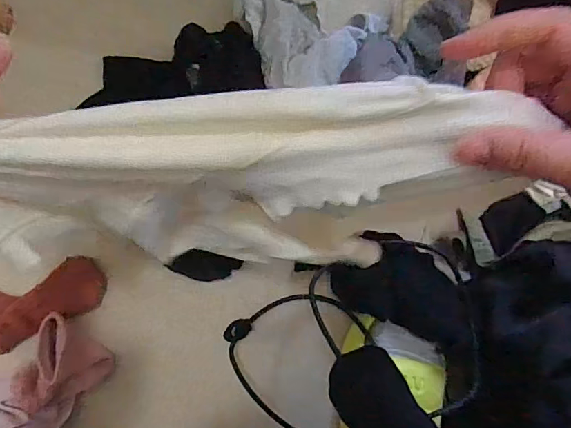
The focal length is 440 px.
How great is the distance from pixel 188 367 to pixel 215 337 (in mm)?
46

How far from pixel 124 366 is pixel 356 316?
252 millimetres

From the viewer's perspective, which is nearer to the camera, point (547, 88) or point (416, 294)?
point (547, 88)

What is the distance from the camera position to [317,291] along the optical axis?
1.538ft

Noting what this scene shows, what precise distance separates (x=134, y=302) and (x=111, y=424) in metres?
0.143

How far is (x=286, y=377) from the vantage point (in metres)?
0.481

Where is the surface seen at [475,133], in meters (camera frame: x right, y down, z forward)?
(0.081, -0.035, 0.197)

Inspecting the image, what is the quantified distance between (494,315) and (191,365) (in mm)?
305

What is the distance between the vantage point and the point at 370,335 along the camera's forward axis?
0.455 metres

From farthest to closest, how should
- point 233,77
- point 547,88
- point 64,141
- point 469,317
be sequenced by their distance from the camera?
point 469,317
point 233,77
point 547,88
point 64,141

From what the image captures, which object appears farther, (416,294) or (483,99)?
(416,294)

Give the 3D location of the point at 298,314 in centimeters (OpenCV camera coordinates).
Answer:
(1.4, 11.0, 48.8)

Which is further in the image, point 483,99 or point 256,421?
point 256,421

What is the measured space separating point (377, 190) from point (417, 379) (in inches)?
11.51

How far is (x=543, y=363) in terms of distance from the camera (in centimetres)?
38.2

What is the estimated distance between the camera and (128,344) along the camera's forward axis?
1.507 feet

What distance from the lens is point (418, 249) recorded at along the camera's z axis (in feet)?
1.498

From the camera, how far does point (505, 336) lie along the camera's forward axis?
41.6 cm

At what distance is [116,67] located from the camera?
16.20 inches

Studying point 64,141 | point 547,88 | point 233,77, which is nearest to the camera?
point 64,141

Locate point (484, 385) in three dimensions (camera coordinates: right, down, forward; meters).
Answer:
(0.179, 0.155, 0.417)

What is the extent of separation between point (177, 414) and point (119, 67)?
0.367 metres

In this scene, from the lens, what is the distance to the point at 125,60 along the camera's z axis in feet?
1.345
